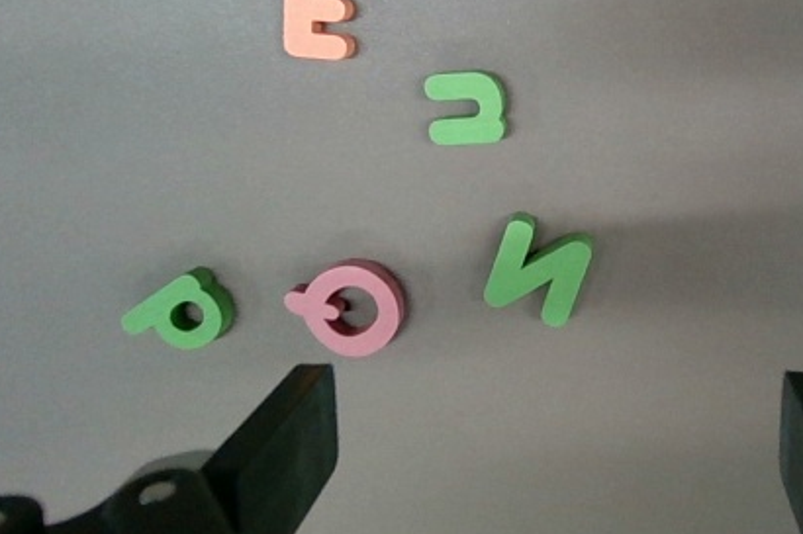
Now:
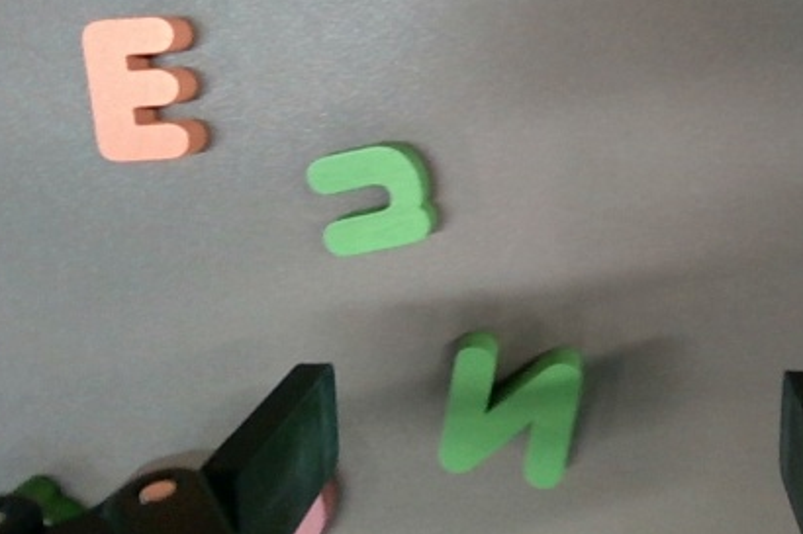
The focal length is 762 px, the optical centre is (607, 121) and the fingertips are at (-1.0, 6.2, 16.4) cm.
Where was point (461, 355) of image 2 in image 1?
[509, 226]
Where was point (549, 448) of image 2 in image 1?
[561, 300]
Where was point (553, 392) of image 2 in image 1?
[570, 262]
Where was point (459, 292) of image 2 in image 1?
[514, 182]
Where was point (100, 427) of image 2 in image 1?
[248, 240]
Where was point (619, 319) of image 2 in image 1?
[627, 219]
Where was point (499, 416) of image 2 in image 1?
[529, 272]
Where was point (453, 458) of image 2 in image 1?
[492, 297]
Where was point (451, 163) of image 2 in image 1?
[522, 92]
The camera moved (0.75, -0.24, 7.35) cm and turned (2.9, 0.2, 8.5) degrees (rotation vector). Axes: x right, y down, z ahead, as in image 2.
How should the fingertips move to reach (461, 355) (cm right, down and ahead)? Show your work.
Match in image 1: (509, 226)
Lens distortion: small
Without the rotation = (509, 226) rotated by (-2.9, -0.2, -8.5) degrees = (525, 279)
Parallax in y = 279 - 355 = -76 px
Pixels from centre = 279 - 121 = 158 px
Depth = (focal length · move down - pixels from centre · move ahead) / parallax = (762 · (-0.24) - 158 · 7.35) / (-76) = (-182.88 - 1161.3) / (-76) = -1344.18 / (-76) = 17.7 cm
Right of the camera = (x - centre x) · depth / focal length = (461 - 607) · 17.7 / 762 = -3.4 cm
Down from the camera = (y - centre y) · depth / focal length = (355 - 121) · 17.7 / 762 = 5.4 cm
From the fingertips = (right, down, depth) - fingertips = (-3.4, 5.4, 17.7) - (-1.0, 6.2, 16.4) = (-2.4, -0.8, 1.3) cm
Would closing now pinch that exact spot? maybe
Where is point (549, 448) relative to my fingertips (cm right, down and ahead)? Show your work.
Match in image 1: (561, 300)
Lens distortion: small
Without the rotation = (561, 300) rotated by (-2.9, -0.2, -8.5) degrees = (588, 346)
Parallax in y = 346 - 448 = -102 px
Pixels from centre = 346 - 121 = 225 px
Depth = (focal length · move down - pixels from centre · move ahead) / parallax = (762 · (-0.24) - 225 · 7.35) / (-102) = (-182.88 - 1653.75) / (-102) = -1836.63 / (-102) = 18.0 cm
Right of the camera = (x - centre x) · depth / focal length = (549 - 607) · 18.0 / 762 = -1.4 cm
Down from the camera = (y - centre y) · depth / focal length = (448 - 121) · 18.0 / 762 = 7.7 cm
From the fingertips = (right, down, depth) - fingertips = (-1.4, 7.7, 18.0) - (-1.0, 6.2, 16.4) = (-0.4, 1.5, 1.6) cm
Would closing now pinch that exact spot? maybe
